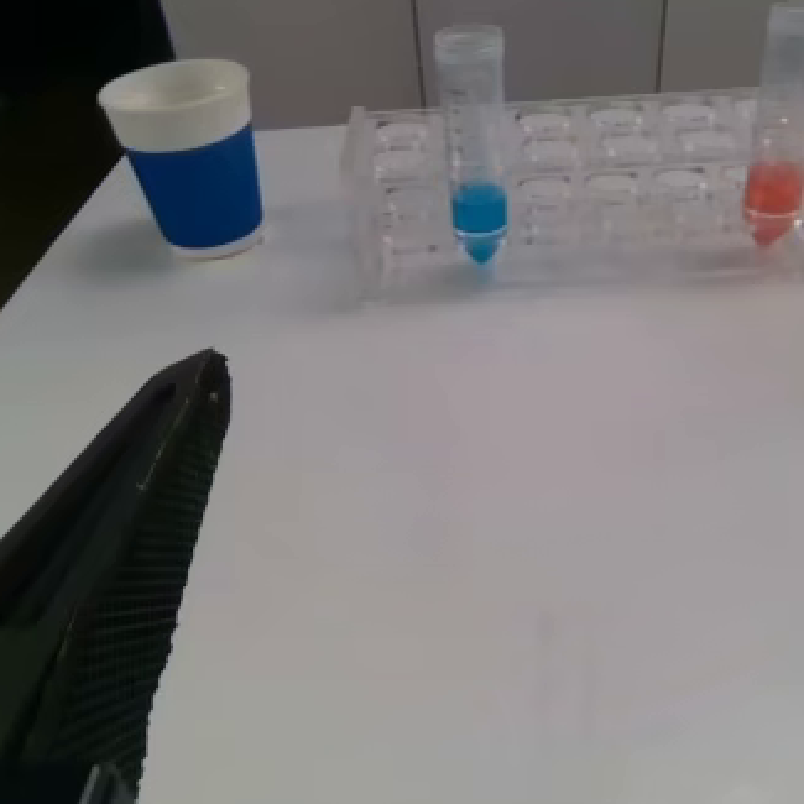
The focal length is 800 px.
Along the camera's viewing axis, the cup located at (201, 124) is 41cm out.
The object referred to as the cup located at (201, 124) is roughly 11cm long.
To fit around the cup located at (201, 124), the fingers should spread 6cm.
